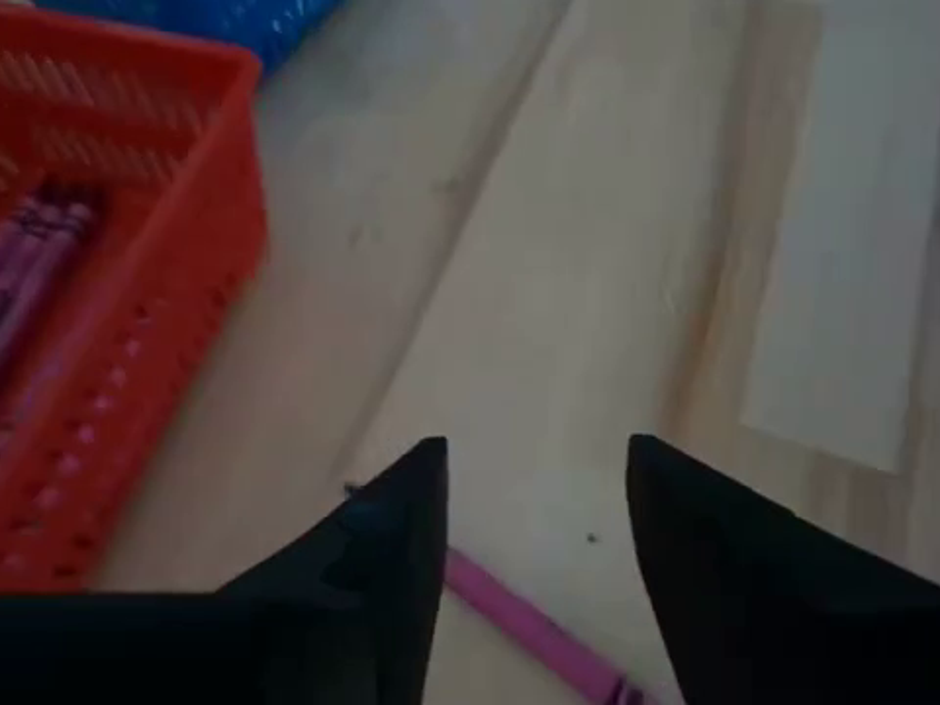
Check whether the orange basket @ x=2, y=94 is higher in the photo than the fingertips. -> Yes.
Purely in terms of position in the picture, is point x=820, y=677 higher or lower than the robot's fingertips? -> In the picture, point x=820, y=677 appears lower than the robot's fingertips.
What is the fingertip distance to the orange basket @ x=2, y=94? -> I'd put it at 19.4 cm.
